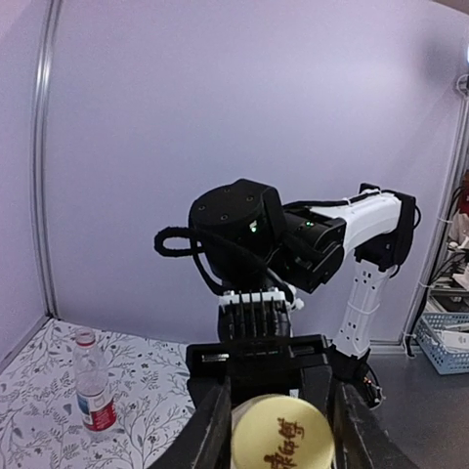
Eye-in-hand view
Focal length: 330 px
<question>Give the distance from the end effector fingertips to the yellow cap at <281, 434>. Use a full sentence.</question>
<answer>Right now, the yellow cap at <281, 434> is 0.012 metres from the gripper tips.</answer>
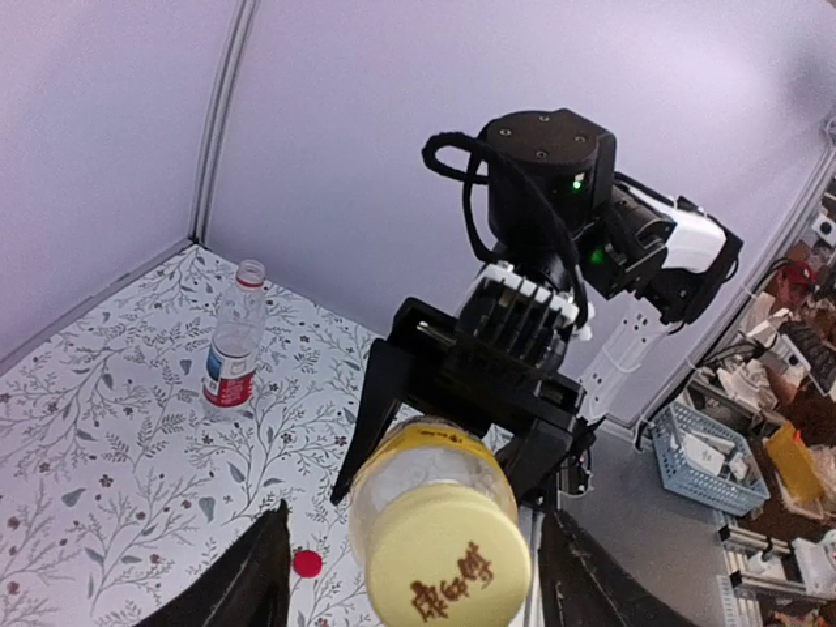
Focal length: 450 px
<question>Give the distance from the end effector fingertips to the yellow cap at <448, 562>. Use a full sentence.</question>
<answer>Right now, the yellow cap at <448, 562> is 0.030 metres from the gripper tips.</answer>
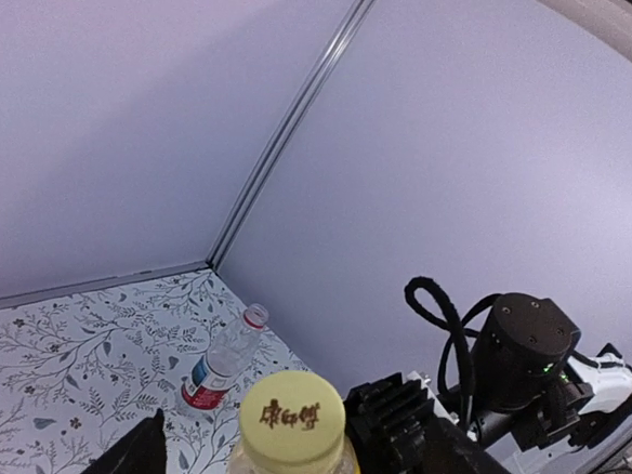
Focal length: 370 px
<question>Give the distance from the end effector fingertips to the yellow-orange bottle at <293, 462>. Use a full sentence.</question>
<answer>Right now, the yellow-orange bottle at <293, 462> is 0.009 metres from the gripper tips.</answer>
